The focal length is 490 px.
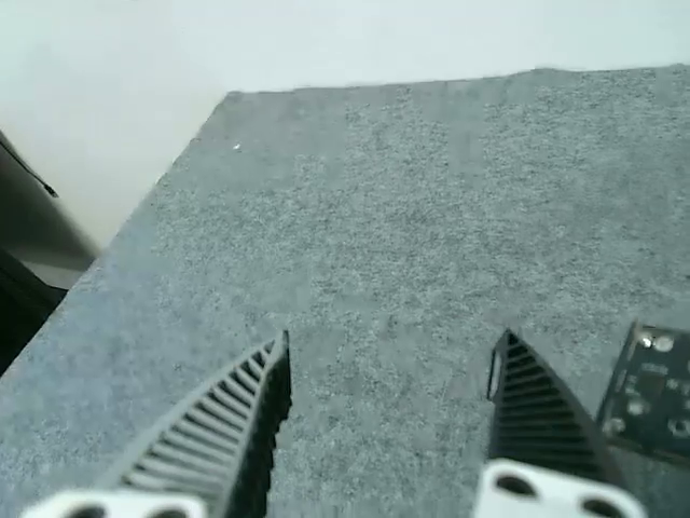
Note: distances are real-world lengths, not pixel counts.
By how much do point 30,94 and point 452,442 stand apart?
0.817 m

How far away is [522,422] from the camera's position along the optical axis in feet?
0.292

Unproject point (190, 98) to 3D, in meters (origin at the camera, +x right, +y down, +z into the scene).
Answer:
(-0.200, -0.211, 0.640)

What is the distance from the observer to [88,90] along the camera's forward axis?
700 millimetres

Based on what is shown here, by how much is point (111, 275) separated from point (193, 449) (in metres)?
0.400

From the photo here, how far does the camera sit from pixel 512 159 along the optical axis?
389 millimetres

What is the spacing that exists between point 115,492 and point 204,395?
2.4cm

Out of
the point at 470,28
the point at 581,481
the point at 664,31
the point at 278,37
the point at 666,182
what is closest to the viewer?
the point at 581,481

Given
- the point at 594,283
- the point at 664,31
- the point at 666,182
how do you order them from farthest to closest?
the point at 664,31 → the point at 666,182 → the point at 594,283

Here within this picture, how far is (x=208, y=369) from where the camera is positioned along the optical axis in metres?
0.342

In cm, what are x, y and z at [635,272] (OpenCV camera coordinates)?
(17.9, 0.8, 29.8)

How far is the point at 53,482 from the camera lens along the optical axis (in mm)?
320

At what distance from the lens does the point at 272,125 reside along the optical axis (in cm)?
52.8

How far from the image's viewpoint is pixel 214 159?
518mm

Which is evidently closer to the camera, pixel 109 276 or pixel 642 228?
pixel 642 228

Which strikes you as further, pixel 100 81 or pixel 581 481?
pixel 100 81

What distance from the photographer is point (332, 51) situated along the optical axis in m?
0.512

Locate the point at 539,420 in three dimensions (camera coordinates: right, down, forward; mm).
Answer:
(36, 29, 89)

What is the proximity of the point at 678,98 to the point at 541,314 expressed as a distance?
231mm

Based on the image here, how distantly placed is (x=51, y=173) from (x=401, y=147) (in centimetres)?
77.6

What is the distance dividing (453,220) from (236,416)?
0.299 m

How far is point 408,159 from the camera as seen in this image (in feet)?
1.405

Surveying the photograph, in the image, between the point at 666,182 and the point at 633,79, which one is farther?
the point at 633,79
